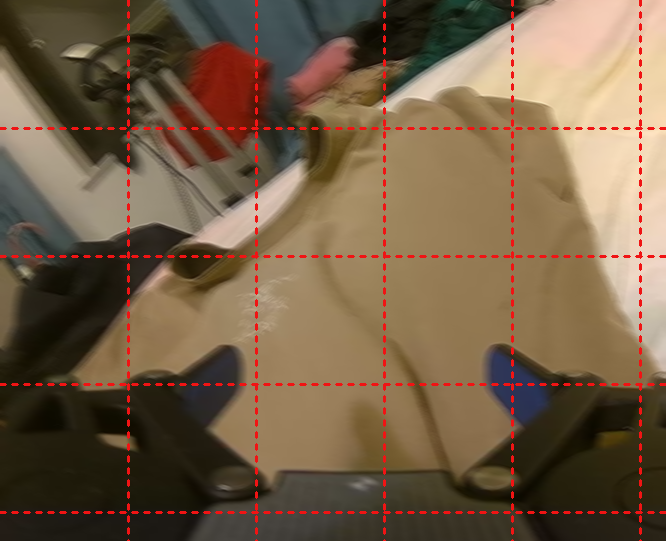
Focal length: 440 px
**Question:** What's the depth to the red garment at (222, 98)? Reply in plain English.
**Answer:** I'd estimate 40.3 inches.

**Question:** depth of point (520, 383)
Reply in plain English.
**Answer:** It's 4.2 inches away.

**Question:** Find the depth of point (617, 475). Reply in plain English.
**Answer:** Somewhere near 2.0 inches.

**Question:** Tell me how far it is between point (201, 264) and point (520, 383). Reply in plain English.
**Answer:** The distance is about 14.7 inches.

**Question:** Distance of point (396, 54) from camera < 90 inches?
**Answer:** yes

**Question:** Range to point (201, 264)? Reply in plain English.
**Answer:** Depth: 17.0 inches.

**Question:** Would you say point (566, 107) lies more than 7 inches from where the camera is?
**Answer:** yes

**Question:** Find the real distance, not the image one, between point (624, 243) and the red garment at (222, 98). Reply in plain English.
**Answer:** 40.6 inches or so.

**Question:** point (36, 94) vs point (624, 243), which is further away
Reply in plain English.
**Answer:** Point (36, 94), I'd say.

